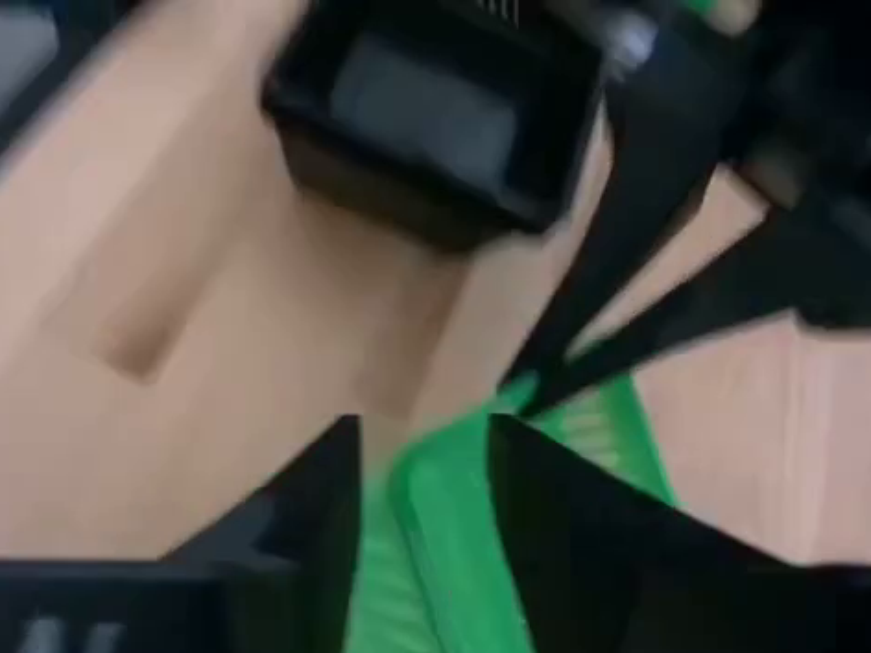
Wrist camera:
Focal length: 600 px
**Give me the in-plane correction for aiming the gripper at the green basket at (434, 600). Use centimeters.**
1.3 cm right and 10.2 cm down, then it's aligned.

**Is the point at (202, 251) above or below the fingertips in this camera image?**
In the camera image, the point at (202, 251) is above the fingertips.

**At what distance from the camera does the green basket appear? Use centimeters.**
About 20.5 cm from the camera.

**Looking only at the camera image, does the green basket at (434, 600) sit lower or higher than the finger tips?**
In the camera image, the green basket at (434, 600) appears lower than the finger tips.

